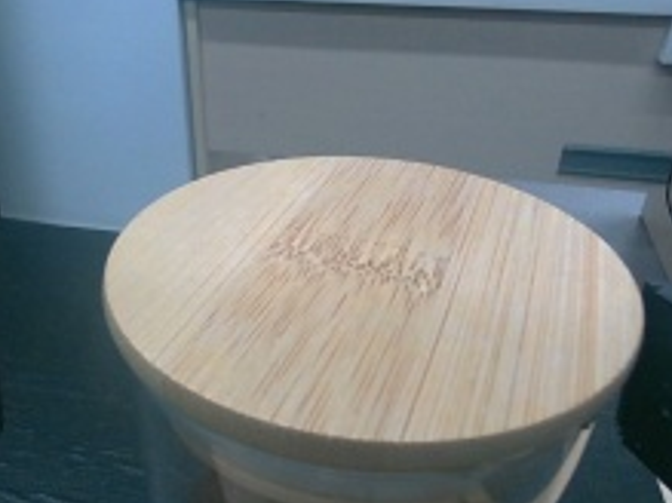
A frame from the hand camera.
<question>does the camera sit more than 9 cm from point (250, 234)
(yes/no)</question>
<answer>Yes</answer>
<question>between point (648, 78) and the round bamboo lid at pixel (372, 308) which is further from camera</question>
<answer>point (648, 78)</answer>
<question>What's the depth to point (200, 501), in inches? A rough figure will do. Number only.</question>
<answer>4</answer>
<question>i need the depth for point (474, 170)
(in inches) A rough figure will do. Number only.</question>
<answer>58</answer>
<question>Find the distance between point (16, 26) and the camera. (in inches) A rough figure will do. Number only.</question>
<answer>57</answer>
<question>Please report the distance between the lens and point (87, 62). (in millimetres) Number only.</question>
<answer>1478</answer>
